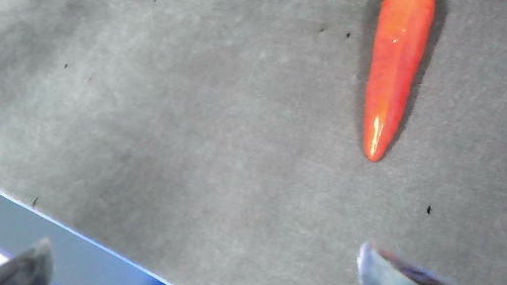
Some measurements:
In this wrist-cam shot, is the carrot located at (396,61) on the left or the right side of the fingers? right
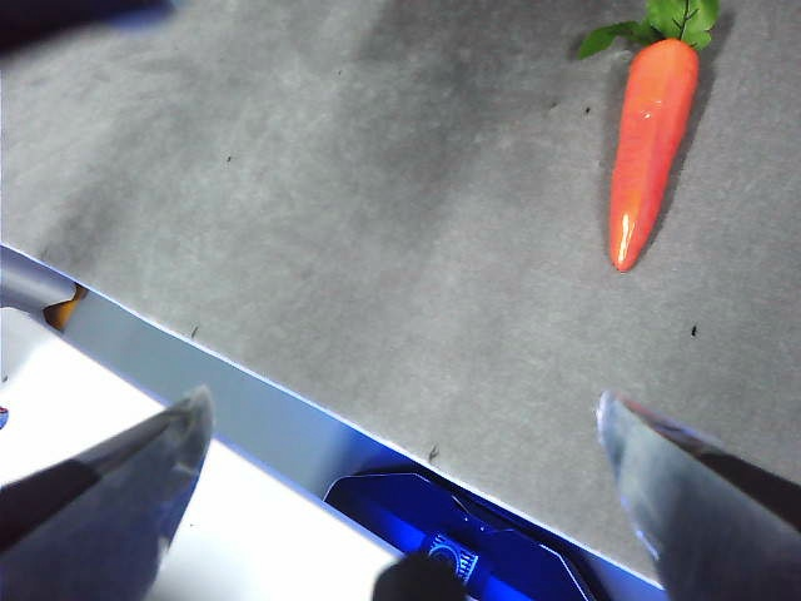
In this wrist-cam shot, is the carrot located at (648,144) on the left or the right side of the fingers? right
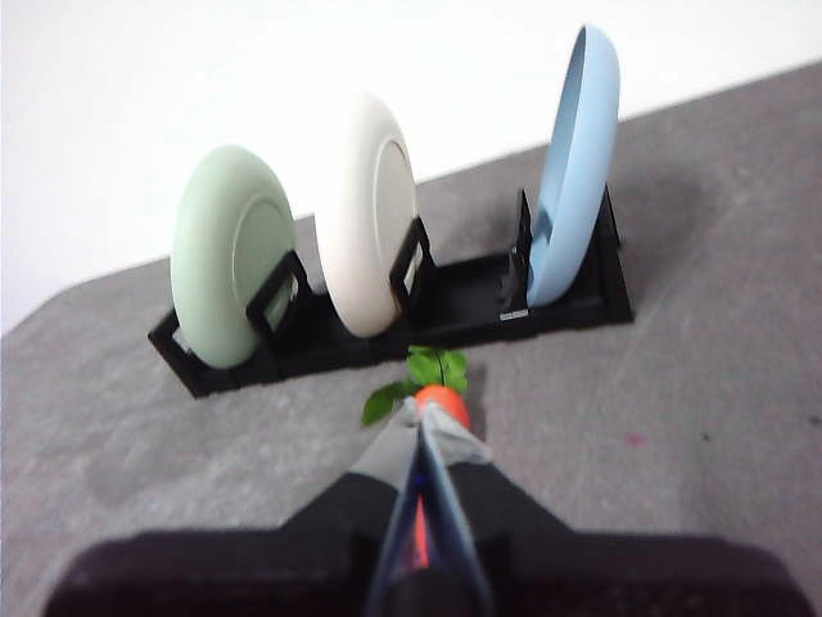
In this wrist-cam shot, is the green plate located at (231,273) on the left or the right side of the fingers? left
